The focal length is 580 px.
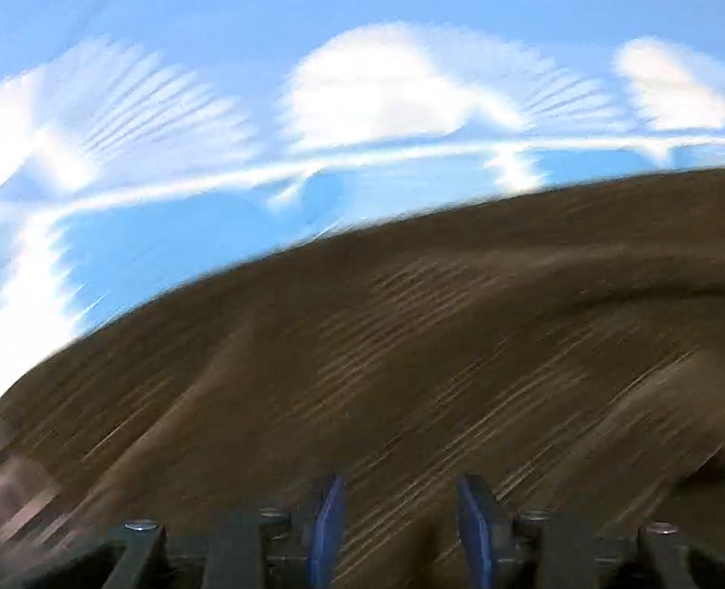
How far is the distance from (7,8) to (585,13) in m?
0.592

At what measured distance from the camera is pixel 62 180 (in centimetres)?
32.2

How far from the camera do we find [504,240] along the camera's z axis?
315 mm

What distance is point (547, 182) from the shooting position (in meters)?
0.380

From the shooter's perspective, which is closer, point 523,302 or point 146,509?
point 146,509

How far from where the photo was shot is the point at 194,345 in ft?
0.826

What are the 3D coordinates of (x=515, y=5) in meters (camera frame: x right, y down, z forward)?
(0.150, -0.300, 0.528)

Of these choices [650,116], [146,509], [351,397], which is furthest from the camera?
[650,116]

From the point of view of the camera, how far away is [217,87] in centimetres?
38.6

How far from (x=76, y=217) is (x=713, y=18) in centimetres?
82.6

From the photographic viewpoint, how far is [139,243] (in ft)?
1.001

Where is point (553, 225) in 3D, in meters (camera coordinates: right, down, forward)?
(0.112, -0.043, 0.330)

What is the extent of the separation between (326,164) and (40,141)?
0.641 ft

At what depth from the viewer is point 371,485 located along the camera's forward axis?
0.224 m

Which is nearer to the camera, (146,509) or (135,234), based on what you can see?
(146,509)

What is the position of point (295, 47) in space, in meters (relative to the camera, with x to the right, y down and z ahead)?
(-0.054, -0.195, 0.426)

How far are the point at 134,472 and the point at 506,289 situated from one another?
0.622 feet

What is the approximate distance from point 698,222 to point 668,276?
9.3 centimetres

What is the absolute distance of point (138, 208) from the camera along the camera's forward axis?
0.318 m

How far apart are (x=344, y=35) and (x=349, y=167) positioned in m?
0.159

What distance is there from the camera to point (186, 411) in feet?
0.767

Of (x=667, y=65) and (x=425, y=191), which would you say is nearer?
(x=425, y=191)

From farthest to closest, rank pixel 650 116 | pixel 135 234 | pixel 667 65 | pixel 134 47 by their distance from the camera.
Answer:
pixel 667 65
pixel 650 116
pixel 134 47
pixel 135 234
